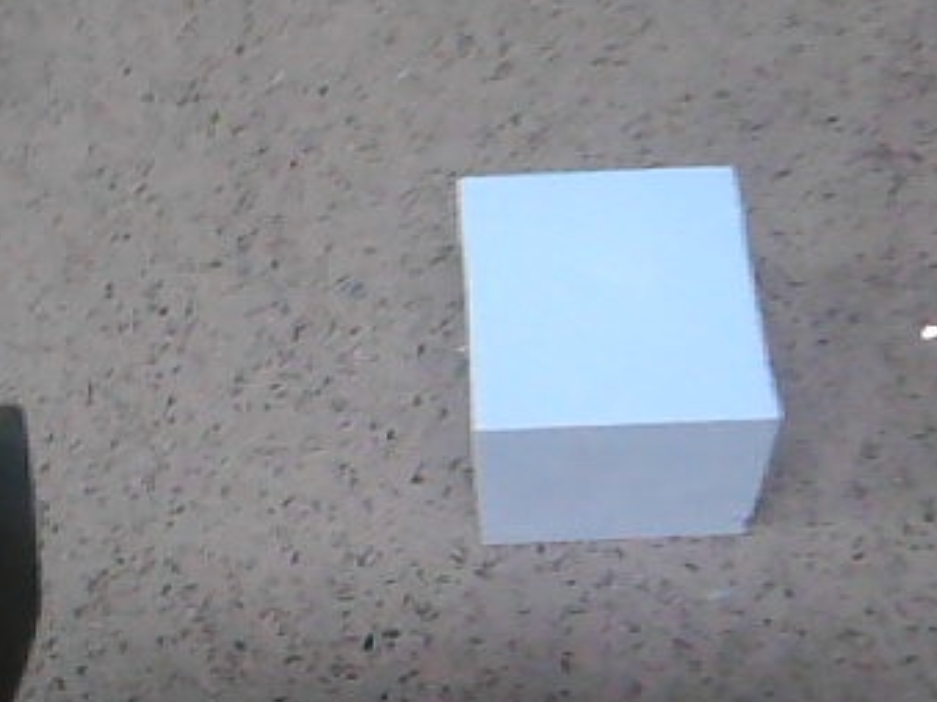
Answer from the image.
Q1. Check whether the smoother blue block located at (628, 413) measures more than 0.03 metres from side to side. Reply YES or NO.
A1. YES

Q2. How far is the smoother blue block located at (628, 413) from where the picture was taken? Tell me briefly.
A2. I'd estimate 0.258 metres.

